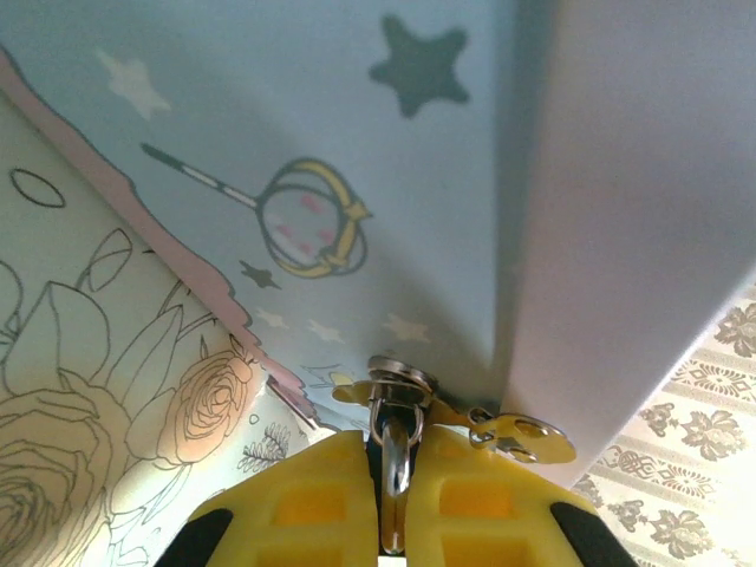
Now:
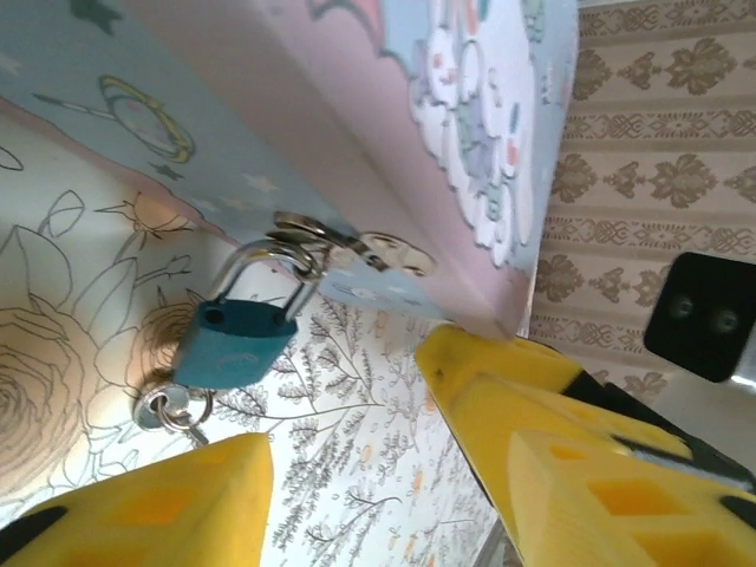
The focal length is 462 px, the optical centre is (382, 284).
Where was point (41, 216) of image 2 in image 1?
[82, 266]
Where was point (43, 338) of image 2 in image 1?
[70, 421]
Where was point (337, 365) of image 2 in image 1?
hidden
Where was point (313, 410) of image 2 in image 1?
hidden
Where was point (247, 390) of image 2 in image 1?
hidden
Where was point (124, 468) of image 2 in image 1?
[144, 550]
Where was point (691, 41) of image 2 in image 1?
hidden
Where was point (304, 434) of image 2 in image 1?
hidden
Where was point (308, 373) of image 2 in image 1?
hidden
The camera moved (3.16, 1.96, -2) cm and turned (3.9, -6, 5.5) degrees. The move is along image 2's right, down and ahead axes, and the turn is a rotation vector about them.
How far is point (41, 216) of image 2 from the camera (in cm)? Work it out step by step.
Same point in image 1: (82, 266)
Lens distortion: small
Without the rotation = (82, 266) rotated by (-3.9, 6, -5.5) degrees = (147, 323)
Parallax in y = 323 − 216 = 107 px
Pixels from centre = 323 − 284 = 39 px
Depth = (focal length × move down − pixels from centre × move ahead) / parallax = (462 × 1.96 − 39 × (-2)) / 107 = (905.52 − (-78)) / 107 = 983.52 / 107 = 9.2 cm
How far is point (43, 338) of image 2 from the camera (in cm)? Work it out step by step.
Same point in image 1: (70, 421)
Lens distortion: small
Without the rotation = (70, 421) rotated by (-3.9, 6, -5.5) degrees = (145, 473)
Parallax in y = 473 − 338 = 135 px
Pixels from centre = 473 − 284 = 189 px
Depth = (focal length × move down − pixels from centre × move ahead) / parallax = (462 × 1.96 − 189 × (-2)) / 135 = (905.52 − (-378)) / 135 = 1283.52 / 135 = 9.5 cm
